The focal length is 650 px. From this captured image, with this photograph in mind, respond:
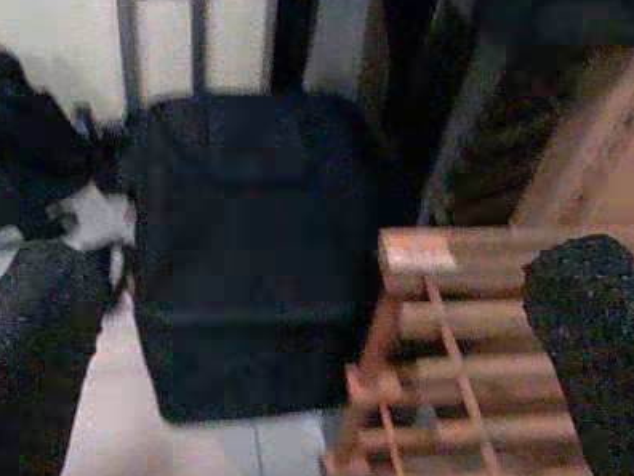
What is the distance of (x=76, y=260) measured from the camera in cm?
9.1

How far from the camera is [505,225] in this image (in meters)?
0.517

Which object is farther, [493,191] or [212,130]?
[212,130]

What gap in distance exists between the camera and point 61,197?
97.7cm

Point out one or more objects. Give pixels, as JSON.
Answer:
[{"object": "black case", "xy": [242, 241]}]

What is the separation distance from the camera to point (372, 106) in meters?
0.969

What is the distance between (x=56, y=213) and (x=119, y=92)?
0.252m

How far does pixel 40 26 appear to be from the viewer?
0.992 metres

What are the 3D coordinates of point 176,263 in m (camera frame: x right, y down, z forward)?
(-0.154, 0.028, 0.706)

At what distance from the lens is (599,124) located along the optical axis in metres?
0.469

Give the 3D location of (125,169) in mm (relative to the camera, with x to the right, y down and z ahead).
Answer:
(-301, -108, 999)

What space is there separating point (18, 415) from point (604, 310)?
0.072 m

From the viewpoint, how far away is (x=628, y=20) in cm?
39.5

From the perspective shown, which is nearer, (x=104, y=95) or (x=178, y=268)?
(x=178, y=268)

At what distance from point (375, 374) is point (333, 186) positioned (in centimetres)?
33.1

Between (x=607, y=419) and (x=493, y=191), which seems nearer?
(x=607, y=419)

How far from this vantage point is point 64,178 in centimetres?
98.0

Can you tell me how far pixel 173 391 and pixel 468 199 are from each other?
44.0cm
